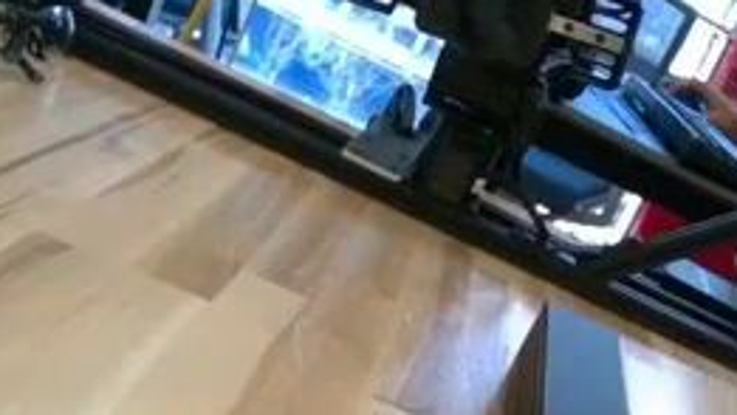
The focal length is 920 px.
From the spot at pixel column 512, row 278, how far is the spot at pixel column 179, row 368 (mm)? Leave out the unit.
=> 300
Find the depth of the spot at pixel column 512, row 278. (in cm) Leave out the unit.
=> 63.0
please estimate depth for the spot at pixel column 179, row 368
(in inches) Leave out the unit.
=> 15.2
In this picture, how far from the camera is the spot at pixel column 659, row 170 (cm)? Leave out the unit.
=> 95.7
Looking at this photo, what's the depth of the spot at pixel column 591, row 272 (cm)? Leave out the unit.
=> 68.5
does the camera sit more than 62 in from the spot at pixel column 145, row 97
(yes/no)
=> no
